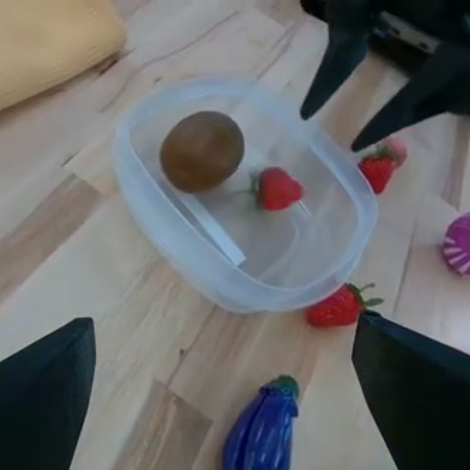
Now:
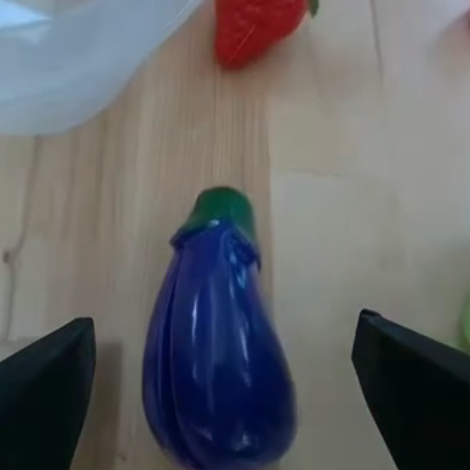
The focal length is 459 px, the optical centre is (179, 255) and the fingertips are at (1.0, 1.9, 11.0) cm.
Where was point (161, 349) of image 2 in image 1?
[241, 437]
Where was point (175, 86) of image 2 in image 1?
[282, 320]
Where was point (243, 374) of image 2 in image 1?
out of view
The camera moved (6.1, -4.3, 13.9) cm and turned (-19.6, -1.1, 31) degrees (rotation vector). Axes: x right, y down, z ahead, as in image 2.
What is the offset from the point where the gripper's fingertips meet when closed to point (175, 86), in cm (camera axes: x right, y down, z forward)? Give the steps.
Match in image 1: (282, 320)
Lens distortion: small
Without the rotation = (282, 320) rotated by (19.6, 1.1, -31) degrees = (271, 101)
Disparity in x = 271 - 175 = 96 px
Pixels from centre = 271 - 179 = 92 px
Depth = (focal length * move right - pixels from centre * move ahead) / disparity = (459 * 6.1 - 92 * 13.9) / 96 = (2799.9 - 1278.8) / 96 = 1521.1 / 96 = 15.8 cm
Right of the camera = (x - centre x) * depth / focal length = (175 - 179) * 15.8 / 459 = -0.1 cm
Down from the camera = (y - centre y) * depth / focal length = (86 - 255) * 15.8 / 459 = -5.8 cm
Offset = (right, down, depth) - fingertips = (-0.1, -5.8, 15.8) - (1.0, 1.9, 11.0) = (-1.1, -7.7, 4.8) cm
Between the fingers? no
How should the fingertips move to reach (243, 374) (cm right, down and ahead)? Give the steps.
Match in image 1: out of view, so can't triangulate
Depth by eye ≈ 9.8 cm
Right of the camera = (x - centre x) * depth / focal length = (243 - 179) * 9.8 / 459 = 1.4 cm
Down from the camera = (y - centre y) * depth / focal length = (374 - 255) * 9.8 / 459 = 2.5 cm
Offset = (right, down, depth) - fingertips = (1.4, 2.5, 9.8) - (1.0, 1.9, 11.0) = (0.4, 0.6, -1.2) cm
Between the fingers? yes
